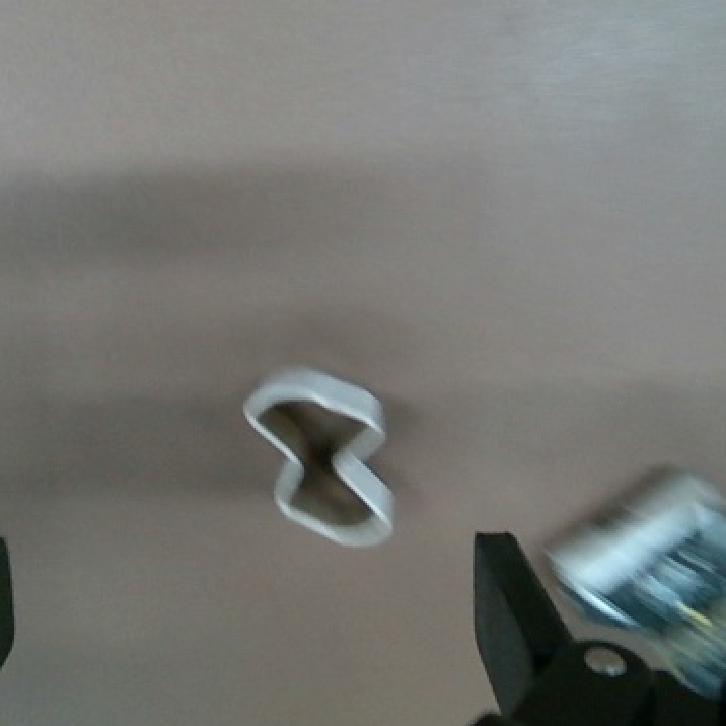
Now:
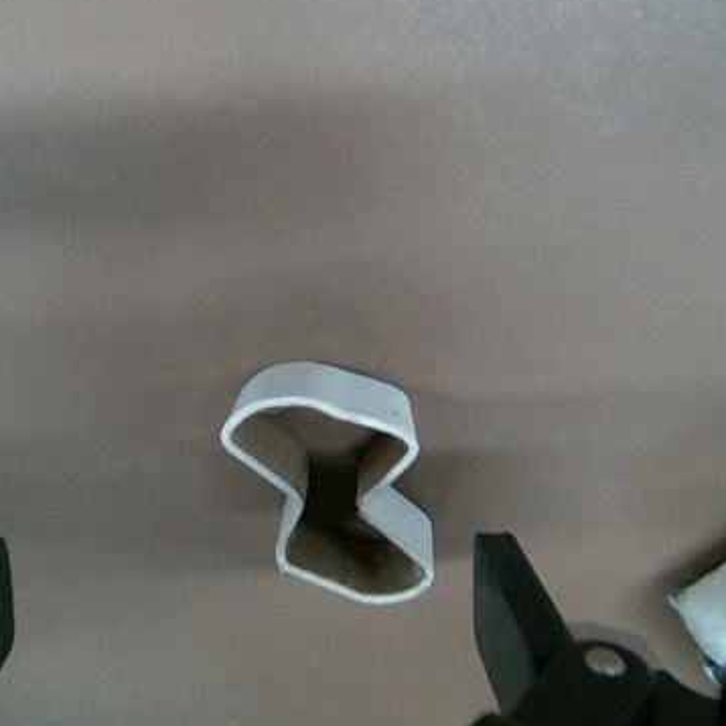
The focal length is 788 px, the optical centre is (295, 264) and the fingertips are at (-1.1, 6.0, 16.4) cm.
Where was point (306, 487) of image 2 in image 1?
[305, 457]
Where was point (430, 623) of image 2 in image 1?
[388, 565]
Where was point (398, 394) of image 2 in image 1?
[372, 394]
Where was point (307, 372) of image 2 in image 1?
[308, 368]
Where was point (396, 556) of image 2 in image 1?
[366, 512]
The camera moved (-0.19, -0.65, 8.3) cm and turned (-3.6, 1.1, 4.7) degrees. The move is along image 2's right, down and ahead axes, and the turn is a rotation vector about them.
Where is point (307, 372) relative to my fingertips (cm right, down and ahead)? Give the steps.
Same point in image 1: (308, 368)
Lens distortion: small
Without the rotation = (308, 368) rotated by (3.6, -1.1, -4.7) degrees = (299, 317)
Parallax in y = 317 − 372 = -55 px
Pixels from centre = 317 − 264 = 53 px
Depth = (focal length × move down − pixels from centre × move ahead) ÷ parallax = (788 × (-0.65) − 53 × 8.3) ÷ (-55) = (-512.2 − 439.9) ÷ (-55) = -952.1 ÷ (-55) = 17.3 cm
Right of the camera = (x − centre x) × depth ÷ focal length = (307 − 295) × 17.3 ÷ 788 = 0.3 cm
Down from the camera = (y − centre y) × depth ÷ focal length = (372 − 264) × 17.3 ÷ 788 = 2.4 cm
From the fingertips = (right, down, depth) − fingertips = (0.3, 2.4, 17.3) − (-1.1, 6.0, 16.4) = (1.4, -3.6, 0.9) cm
Is that point where the fingertips would close? no
